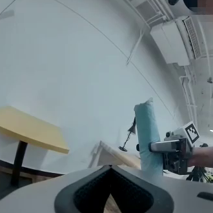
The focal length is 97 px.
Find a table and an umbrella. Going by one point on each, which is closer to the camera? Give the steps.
Table: at (22, 129), depth ≈ 49.8 cm
Umbrella: at (148, 138), depth ≈ 25.9 cm
Depths: 25.9 < 49.8
Closer: umbrella
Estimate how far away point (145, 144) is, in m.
0.260
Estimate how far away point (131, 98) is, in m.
1.688
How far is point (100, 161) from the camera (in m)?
1.335
